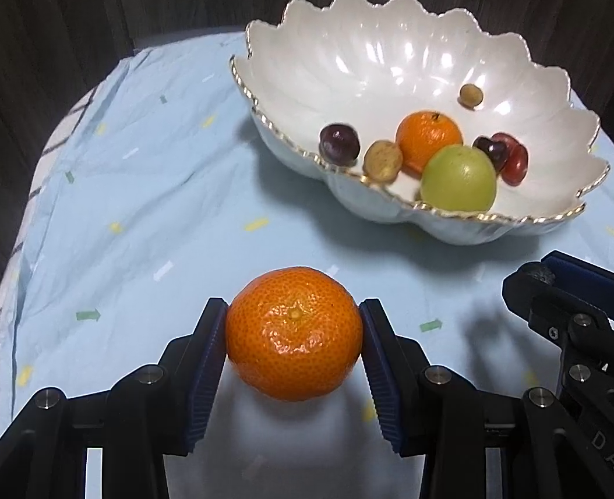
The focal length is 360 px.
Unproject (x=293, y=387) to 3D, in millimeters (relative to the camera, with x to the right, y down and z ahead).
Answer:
(-4, 40, 99)

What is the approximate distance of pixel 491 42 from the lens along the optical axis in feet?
0.910

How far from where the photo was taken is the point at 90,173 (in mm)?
227

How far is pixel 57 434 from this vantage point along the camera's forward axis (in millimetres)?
53

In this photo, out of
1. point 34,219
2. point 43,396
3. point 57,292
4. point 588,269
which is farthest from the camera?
point 34,219

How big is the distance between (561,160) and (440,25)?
185 mm

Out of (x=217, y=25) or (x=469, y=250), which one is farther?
(x=217, y=25)

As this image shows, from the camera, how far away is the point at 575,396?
0.239 ft

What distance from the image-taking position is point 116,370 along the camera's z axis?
16.2cm

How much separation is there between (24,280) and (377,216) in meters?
0.219

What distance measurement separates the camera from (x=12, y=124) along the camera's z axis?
0.563 m

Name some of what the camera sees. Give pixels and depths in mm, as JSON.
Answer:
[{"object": "tangerine", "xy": [295, 333], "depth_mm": 99}, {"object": "pale blue cloth", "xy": [157, 183], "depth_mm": 228}]

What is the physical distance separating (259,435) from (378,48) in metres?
0.333

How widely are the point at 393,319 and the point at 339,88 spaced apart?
0.206 m

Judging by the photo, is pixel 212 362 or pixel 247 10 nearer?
pixel 212 362

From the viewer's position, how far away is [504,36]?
26.8 centimetres

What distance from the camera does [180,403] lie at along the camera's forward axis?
71mm

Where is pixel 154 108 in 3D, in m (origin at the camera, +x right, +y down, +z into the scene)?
(-0.134, -0.123, 0.277)
